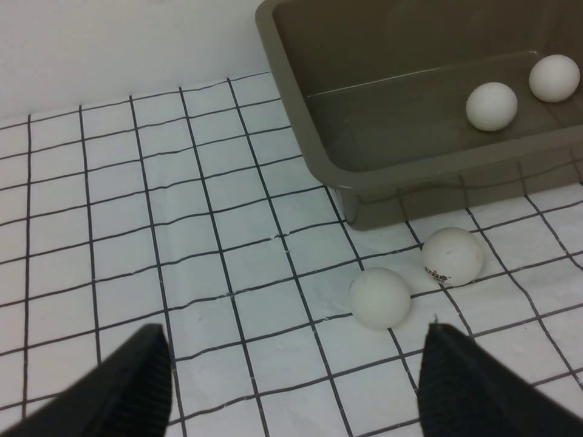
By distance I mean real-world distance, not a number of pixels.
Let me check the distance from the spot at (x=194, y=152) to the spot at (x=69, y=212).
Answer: Roughly 12 cm
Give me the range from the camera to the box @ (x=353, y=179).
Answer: Roughly 33 cm
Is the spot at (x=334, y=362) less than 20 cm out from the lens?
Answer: No
